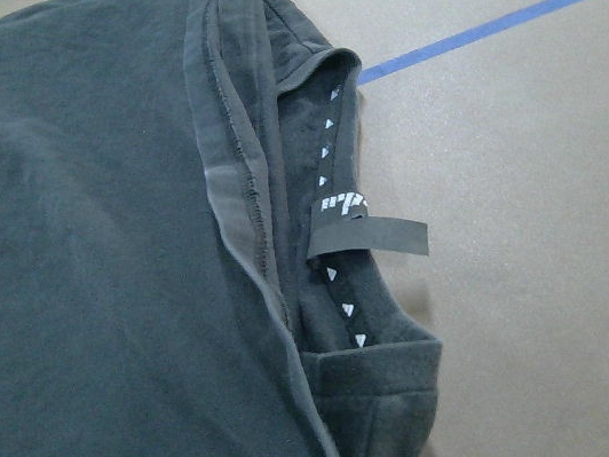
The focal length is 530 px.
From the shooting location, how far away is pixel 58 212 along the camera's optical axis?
279 millimetres

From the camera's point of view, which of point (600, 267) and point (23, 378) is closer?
point (600, 267)

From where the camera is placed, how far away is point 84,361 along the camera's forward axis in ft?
0.783

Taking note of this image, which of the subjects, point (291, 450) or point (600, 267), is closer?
point (291, 450)

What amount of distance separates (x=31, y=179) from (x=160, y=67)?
0.100 meters

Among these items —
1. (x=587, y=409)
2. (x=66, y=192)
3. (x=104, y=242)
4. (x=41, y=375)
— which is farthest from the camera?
(x=66, y=192)

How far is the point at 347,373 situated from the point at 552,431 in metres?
0.077

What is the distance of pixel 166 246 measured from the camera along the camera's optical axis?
25.8 centimetres

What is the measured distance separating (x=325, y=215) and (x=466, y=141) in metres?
0.083

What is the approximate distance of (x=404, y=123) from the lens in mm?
281

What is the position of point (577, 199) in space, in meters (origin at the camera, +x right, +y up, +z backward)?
(0.121, 0.013, -0.235)

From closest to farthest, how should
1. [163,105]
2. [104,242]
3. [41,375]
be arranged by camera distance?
[41,375], [104,242], [163,105]

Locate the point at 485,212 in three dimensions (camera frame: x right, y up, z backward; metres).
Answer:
(0.083, 0.007, -0.243)

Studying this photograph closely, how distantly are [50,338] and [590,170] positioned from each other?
0.262 metres

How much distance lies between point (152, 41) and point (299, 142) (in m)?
0.131

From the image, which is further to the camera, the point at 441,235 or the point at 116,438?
the point at 441,235

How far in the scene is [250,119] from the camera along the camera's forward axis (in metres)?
0.276

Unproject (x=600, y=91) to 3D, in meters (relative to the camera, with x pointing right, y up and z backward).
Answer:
(0.145, 0.068, -0.261)

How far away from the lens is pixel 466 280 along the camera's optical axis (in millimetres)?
228

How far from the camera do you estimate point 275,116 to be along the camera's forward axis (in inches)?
11.06

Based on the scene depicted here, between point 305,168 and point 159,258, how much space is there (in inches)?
3.34

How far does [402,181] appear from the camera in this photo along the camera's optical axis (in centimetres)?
26.2

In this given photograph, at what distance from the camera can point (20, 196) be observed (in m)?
0.292
